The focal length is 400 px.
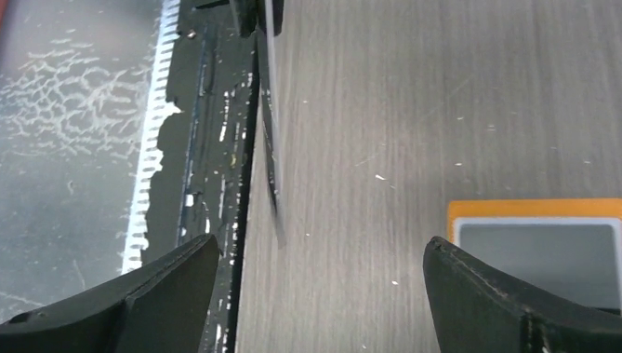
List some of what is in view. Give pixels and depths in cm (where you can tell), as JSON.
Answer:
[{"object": "holder", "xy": [545, 252], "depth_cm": 23.3}, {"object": "card", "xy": [266, 108]}]

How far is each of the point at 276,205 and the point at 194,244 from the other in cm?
20.3

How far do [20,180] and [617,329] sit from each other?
23.03 inches

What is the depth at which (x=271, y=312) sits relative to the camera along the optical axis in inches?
12.24

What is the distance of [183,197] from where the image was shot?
0.377 m

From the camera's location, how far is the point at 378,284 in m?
0.282

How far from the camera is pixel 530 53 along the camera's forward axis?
28.2 cm

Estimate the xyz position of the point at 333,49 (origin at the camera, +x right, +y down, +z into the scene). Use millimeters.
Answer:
(20, -110, 355)

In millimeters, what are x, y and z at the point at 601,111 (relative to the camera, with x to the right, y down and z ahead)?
(187, -42, 252)

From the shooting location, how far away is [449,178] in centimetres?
28.1

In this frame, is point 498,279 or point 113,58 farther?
point 113,58

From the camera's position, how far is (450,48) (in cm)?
30.9

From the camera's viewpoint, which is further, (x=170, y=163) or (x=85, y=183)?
(x=85, y=183)

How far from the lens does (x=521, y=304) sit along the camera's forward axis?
0.081m

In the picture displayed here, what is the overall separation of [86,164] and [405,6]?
364 millimetres

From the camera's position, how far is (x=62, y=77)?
1.676 ft

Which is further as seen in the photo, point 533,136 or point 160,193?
point 160,193

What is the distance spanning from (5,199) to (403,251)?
1.593ft
